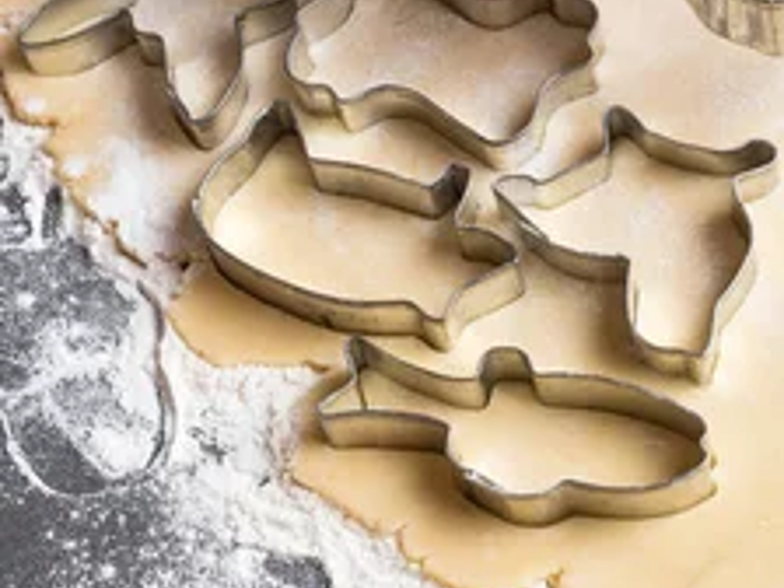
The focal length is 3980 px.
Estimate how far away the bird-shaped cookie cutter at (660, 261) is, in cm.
81.2
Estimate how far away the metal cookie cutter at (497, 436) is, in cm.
79.0
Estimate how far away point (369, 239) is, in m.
0.816
